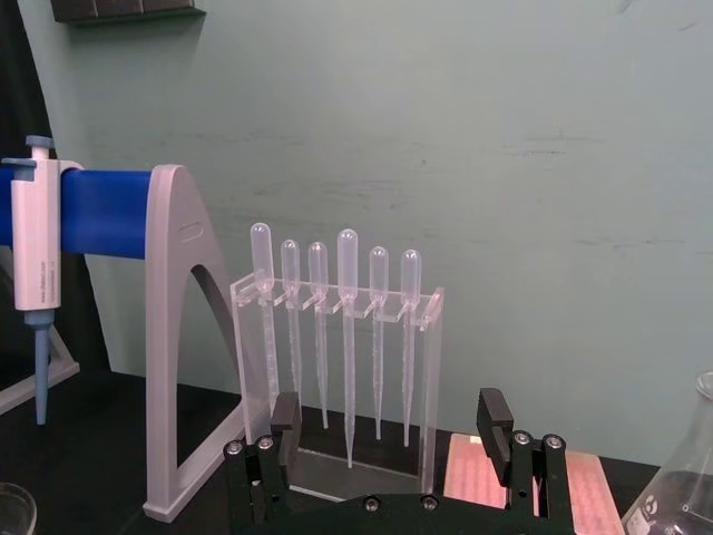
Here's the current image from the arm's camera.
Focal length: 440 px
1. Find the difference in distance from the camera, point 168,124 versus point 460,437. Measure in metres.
Roughly 0.392 metres.
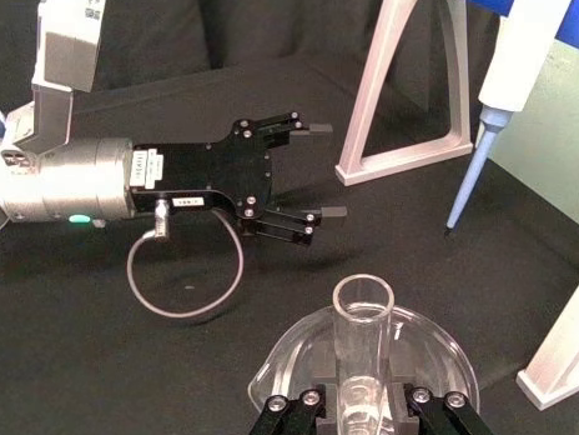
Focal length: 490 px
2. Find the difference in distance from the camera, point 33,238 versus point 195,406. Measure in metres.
Roughly 0.138 metres.
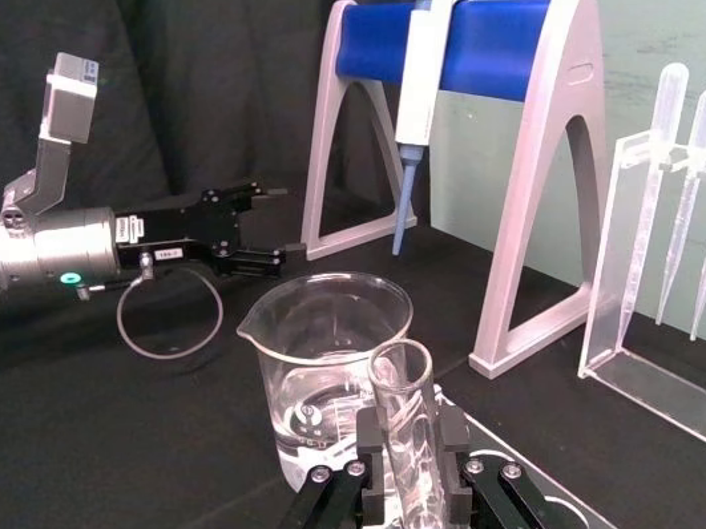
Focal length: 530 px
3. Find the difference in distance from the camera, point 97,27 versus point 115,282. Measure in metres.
Roughly 0.260 metres.
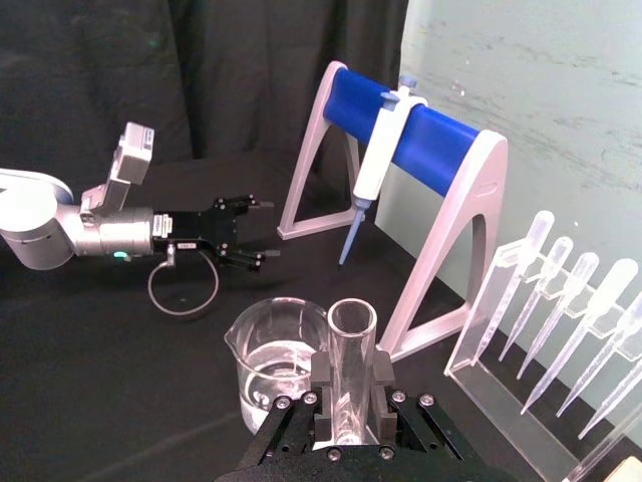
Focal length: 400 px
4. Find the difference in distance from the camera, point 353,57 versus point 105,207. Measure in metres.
Roughly 0.460 metres.
